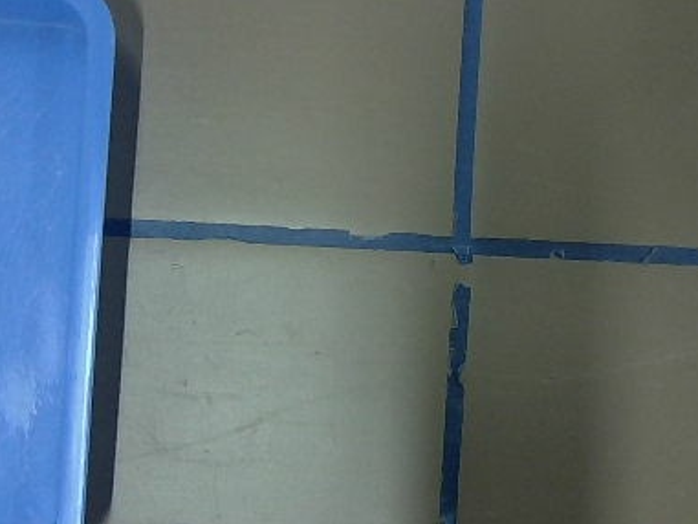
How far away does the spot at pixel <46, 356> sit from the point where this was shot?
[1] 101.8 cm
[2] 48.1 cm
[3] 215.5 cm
[2] 48.1 cm
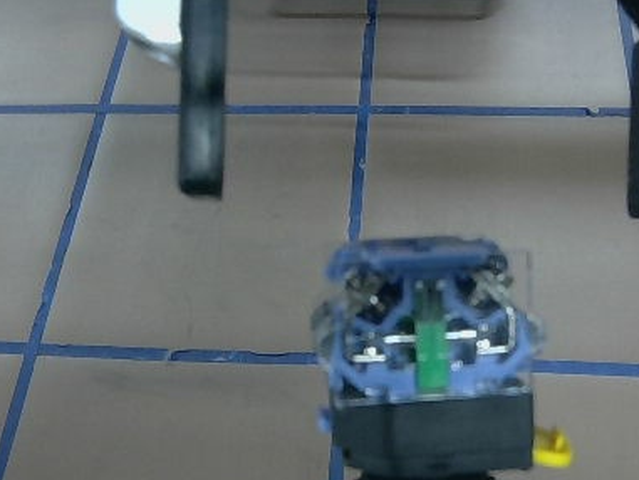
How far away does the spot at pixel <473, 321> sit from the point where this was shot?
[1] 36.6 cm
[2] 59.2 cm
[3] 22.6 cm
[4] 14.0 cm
[4] 14.0 cm
